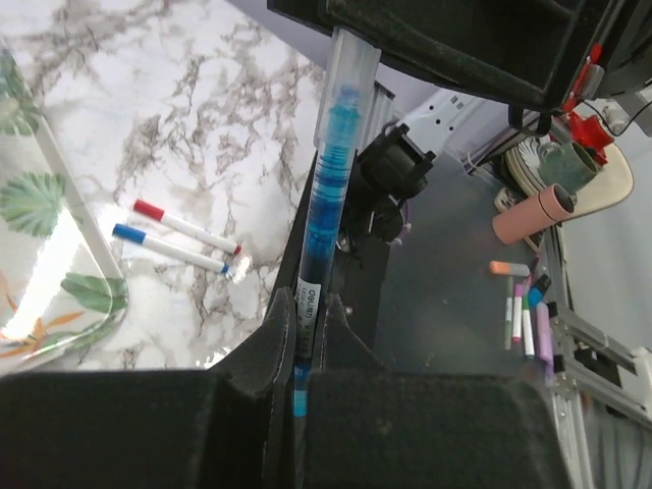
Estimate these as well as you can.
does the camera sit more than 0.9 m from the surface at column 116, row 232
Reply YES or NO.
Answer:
NO
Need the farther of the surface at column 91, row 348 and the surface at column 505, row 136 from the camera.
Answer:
the surface at column 505, row 136
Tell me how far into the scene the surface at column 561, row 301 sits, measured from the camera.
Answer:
0.822 m
